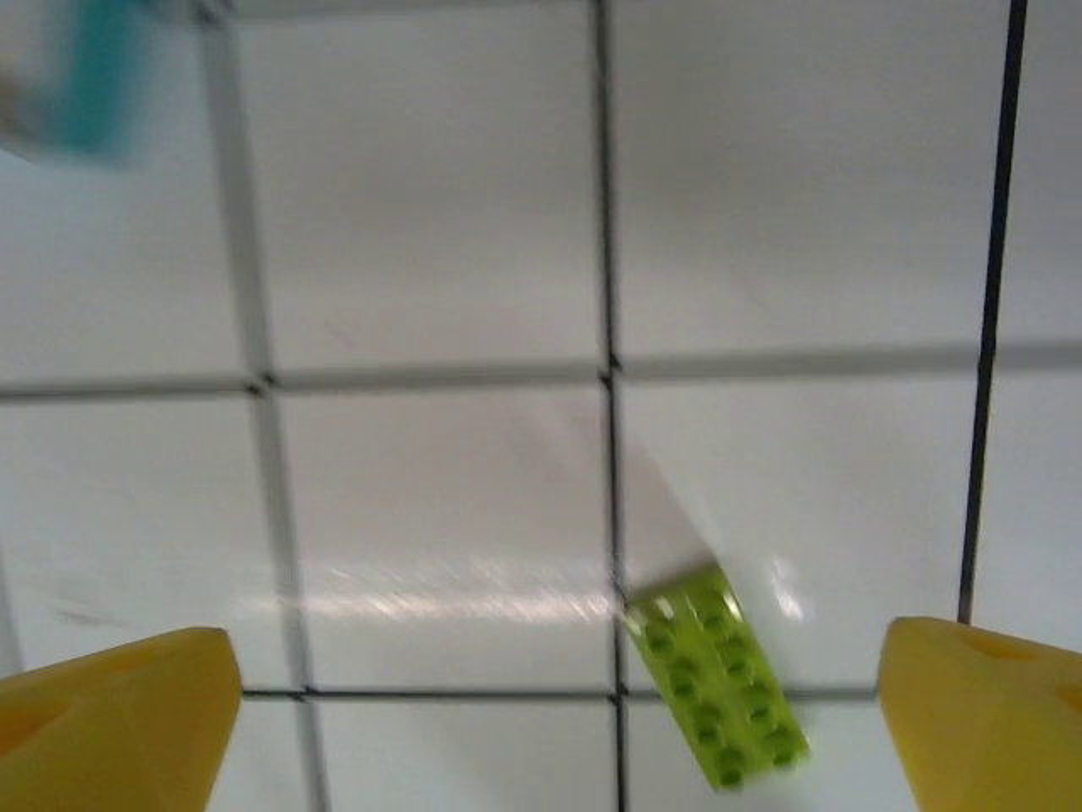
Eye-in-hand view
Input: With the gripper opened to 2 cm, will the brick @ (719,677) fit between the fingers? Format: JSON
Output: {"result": false}
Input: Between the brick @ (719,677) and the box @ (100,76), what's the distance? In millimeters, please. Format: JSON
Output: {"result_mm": 232}
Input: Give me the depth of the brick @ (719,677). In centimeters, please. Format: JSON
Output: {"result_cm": 18.9}
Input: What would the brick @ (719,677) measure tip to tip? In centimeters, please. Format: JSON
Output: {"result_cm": 6.5}
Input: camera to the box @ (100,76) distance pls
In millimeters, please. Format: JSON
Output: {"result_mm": 171}
